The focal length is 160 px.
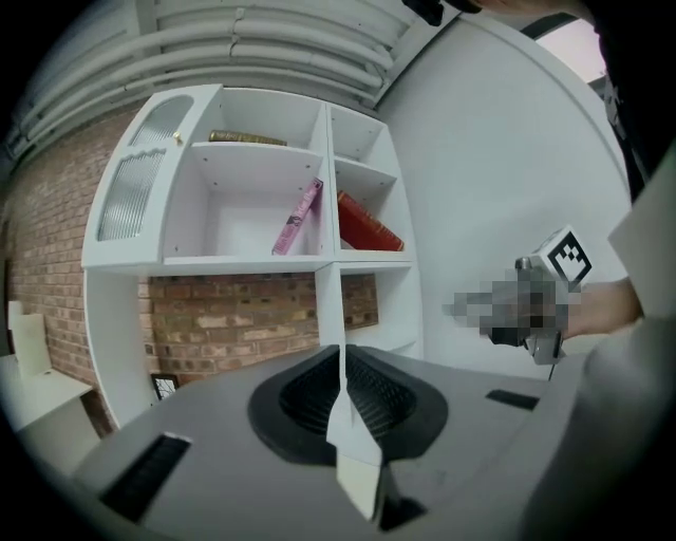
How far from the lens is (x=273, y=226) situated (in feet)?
1.849

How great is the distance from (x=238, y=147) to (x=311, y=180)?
0.262 m

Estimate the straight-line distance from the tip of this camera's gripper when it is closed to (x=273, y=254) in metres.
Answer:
0.308

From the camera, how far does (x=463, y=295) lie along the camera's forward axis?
2.048 feet

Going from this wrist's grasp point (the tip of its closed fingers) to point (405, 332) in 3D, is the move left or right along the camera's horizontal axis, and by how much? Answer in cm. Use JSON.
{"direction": "right", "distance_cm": 21.9}

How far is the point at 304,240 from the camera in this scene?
1.949ft

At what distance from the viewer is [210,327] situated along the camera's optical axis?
48.9cm

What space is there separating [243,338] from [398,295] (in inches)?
24.21

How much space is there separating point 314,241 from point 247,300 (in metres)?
0.349

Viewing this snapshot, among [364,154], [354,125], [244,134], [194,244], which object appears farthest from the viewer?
[364,154]

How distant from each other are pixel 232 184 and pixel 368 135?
626 mm

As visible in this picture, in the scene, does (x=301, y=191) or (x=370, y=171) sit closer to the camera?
(x=370, y=171)

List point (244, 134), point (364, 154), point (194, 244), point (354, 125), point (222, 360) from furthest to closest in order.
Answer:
1. point (364, 154)
2. point (354, 125)
3. point (222, 360)
4. point (194, 244)
5. point (244, 134)

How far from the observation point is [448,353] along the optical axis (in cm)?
67.3

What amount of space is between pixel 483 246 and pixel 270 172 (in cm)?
85.4

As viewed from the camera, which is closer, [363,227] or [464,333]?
[363,227]

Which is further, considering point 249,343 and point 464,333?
point 464,333

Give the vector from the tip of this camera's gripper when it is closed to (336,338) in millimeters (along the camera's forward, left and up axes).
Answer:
(290, 21, -128)

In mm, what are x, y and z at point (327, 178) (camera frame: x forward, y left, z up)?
(415, 38, 260)

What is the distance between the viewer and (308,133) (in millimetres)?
591

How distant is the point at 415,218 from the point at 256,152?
83.4cm

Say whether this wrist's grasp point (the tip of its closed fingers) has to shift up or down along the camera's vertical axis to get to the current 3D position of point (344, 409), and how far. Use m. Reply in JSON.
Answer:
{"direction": "down", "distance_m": 0.351}

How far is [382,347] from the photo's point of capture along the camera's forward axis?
428 millimetres

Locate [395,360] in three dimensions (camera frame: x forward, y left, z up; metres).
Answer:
(0.079, -0.030, -0.050)

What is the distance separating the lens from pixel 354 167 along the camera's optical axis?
476 mm

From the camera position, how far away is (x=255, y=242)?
53.3 cm

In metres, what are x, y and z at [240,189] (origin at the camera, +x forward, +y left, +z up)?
(0.503, 0.377, 0.300)
